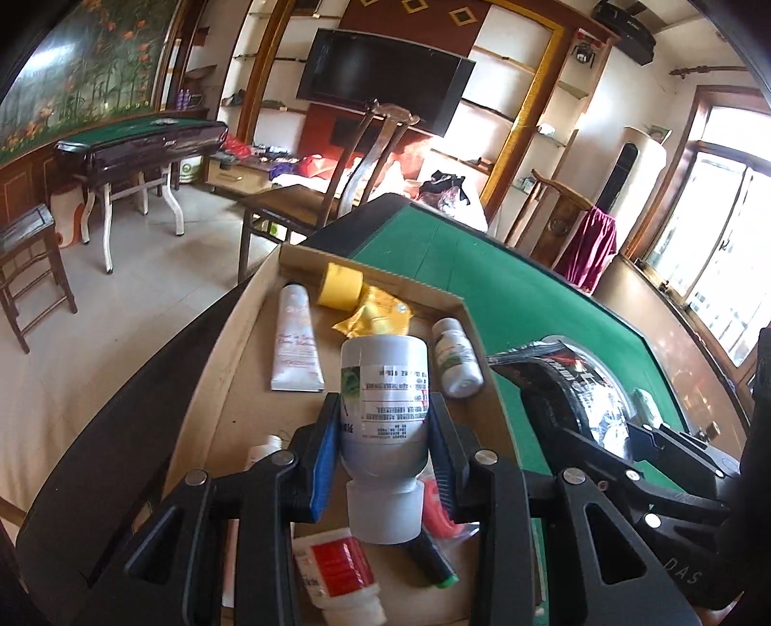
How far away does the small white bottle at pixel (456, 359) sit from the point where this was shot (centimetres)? 24.1 centimetres.
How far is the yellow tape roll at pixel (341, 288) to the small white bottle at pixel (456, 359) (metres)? 0.115 metres.
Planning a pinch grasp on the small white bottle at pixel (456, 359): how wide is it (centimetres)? 3.4 centimetres.
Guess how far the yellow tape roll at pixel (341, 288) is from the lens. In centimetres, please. 25.2 centimetres.
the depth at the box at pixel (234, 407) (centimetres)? 17.1 centimetres.
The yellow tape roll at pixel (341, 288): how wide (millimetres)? 34 millimetres.
